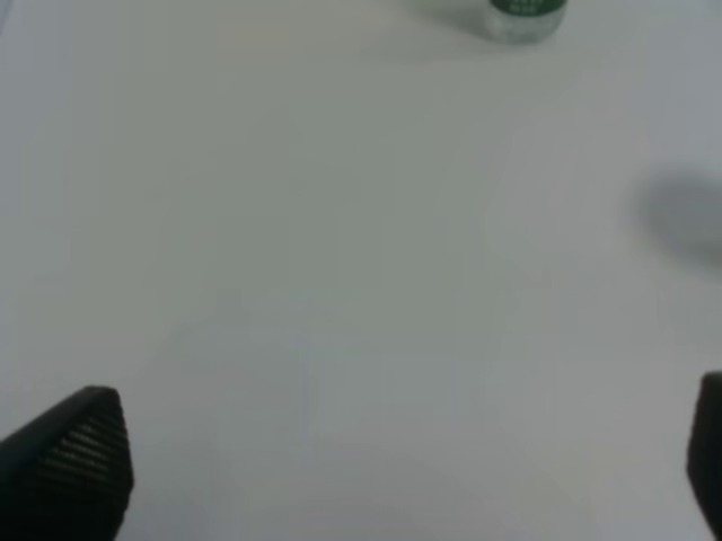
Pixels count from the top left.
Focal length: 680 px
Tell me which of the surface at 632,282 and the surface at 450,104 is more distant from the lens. surface at 450,104
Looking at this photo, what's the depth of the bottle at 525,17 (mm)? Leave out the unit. 492
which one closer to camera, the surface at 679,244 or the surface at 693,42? surface at 679,244
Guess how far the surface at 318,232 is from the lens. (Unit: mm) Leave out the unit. 404
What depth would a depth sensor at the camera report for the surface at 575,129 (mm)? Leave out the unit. 451
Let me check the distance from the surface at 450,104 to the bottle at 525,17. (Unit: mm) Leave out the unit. 89
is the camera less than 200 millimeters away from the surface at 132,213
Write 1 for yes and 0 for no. 0
